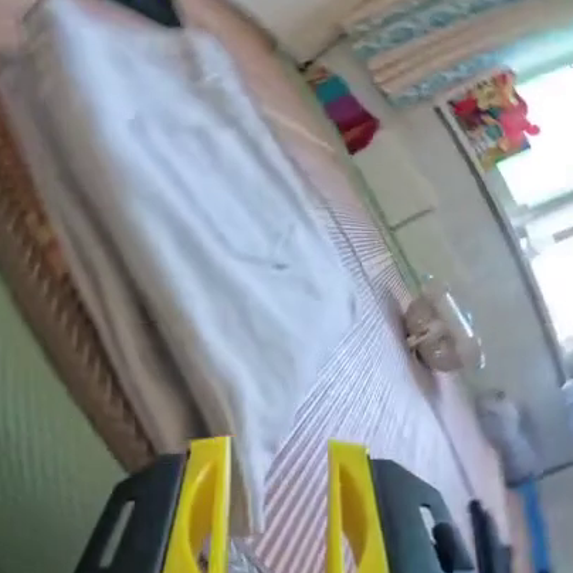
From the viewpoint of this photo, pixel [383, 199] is 3.02 m away.
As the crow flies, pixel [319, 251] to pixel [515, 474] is 2.69 m.
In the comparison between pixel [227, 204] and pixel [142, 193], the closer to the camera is pixel [142, 193].
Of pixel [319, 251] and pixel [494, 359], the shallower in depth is pixel [319, 251].
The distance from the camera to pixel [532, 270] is 2.75 m.
